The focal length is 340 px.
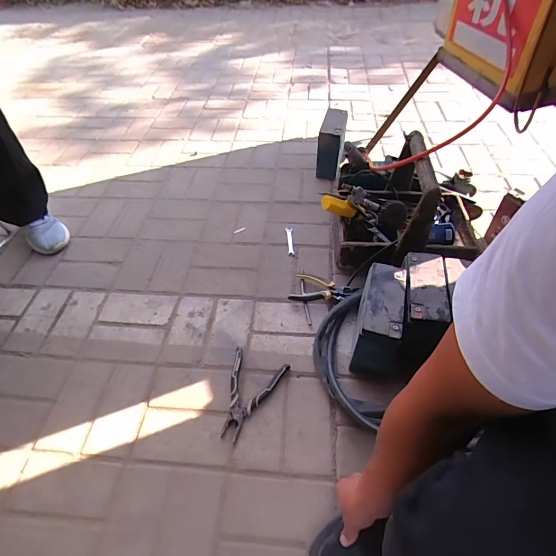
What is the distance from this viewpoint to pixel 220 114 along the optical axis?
151.0 cm

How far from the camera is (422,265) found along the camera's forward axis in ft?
2.370

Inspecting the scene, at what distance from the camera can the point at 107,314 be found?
878 mm

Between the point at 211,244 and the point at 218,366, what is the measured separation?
0.401 m

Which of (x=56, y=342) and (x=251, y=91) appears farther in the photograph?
(x=251, y=91)

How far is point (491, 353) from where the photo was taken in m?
0.243

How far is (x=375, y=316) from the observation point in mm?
650

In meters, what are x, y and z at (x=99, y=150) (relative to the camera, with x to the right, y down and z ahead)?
(-0.705, -0.506, 1.356)

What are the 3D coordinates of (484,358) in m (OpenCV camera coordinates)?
(0.151, 0.059, 0.251)

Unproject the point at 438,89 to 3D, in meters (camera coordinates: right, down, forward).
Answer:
(0.716, -0.841, 1.531)

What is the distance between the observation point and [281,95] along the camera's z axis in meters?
1.567

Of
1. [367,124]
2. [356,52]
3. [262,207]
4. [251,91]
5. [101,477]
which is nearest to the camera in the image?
[101,477]

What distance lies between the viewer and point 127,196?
1.171 meters

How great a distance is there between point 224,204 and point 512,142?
1.106m

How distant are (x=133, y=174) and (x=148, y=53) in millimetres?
1145

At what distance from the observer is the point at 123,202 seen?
45.57 inches

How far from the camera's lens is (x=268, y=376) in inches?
29.83

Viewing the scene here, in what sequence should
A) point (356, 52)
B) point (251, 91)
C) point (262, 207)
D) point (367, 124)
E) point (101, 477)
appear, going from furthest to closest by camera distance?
point (356, 52) > point (251, 91) > point (367, 124) > point (262, 207) > point (101, 477)

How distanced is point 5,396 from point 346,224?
35.64 inches

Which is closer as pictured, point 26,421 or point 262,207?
point 26,421

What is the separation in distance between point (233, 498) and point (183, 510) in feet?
0.292

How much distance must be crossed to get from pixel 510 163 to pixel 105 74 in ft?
6.396

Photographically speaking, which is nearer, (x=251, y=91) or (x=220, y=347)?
(x=220, y=347)
